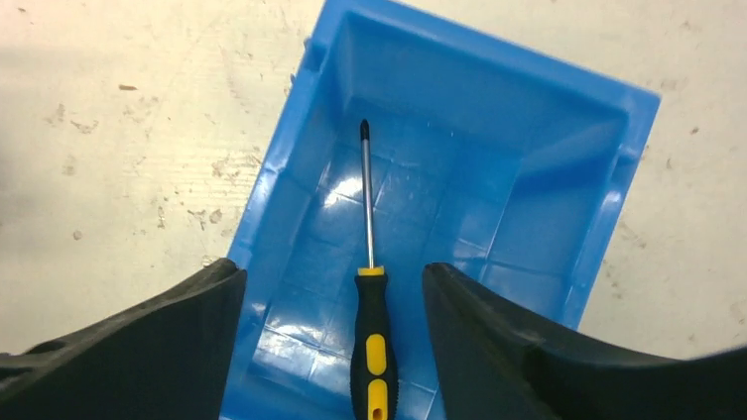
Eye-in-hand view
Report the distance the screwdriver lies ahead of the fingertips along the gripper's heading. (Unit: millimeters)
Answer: 11
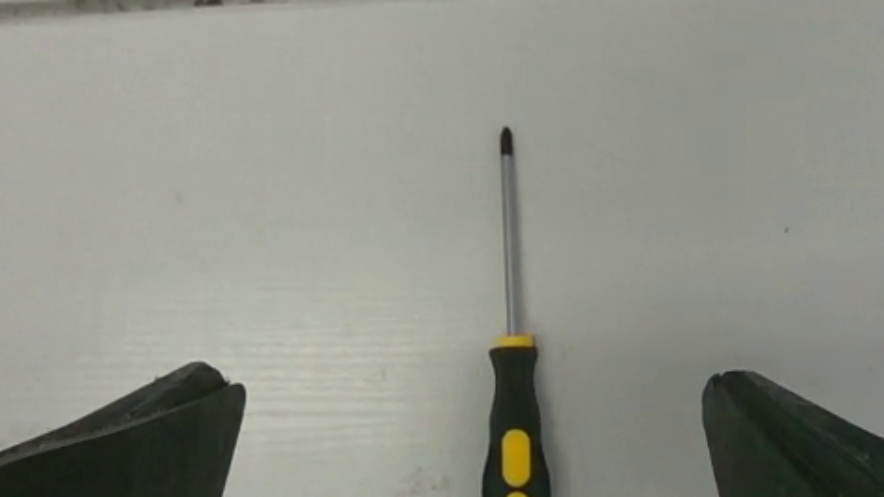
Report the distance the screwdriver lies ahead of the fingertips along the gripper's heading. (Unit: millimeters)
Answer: 79
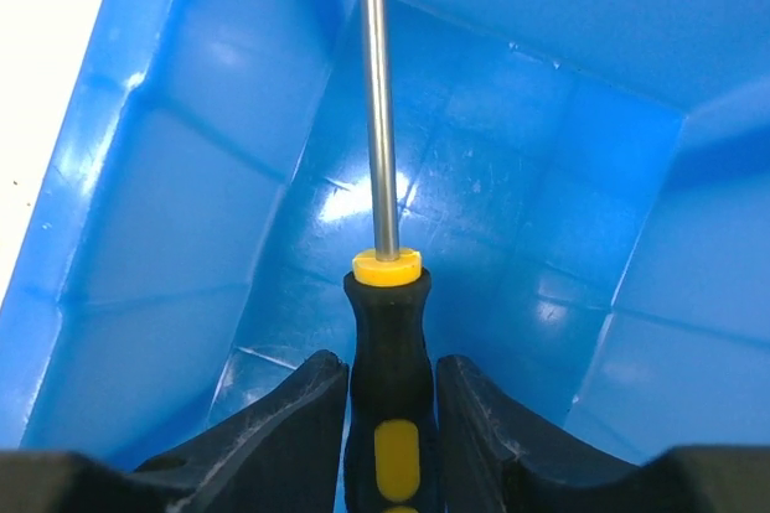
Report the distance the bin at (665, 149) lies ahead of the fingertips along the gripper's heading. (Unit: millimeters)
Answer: 80
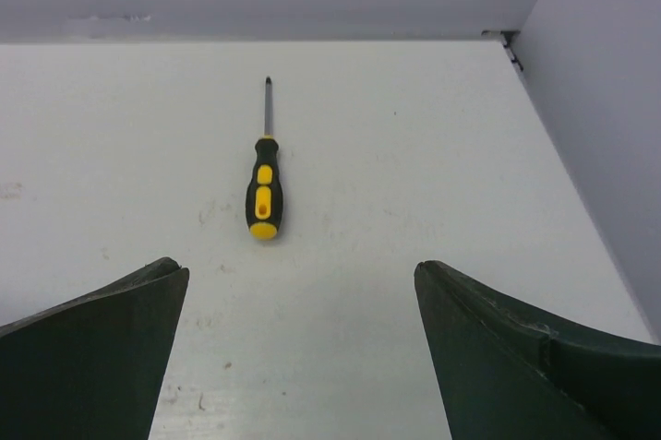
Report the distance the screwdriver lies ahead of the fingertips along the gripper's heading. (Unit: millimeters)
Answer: 137
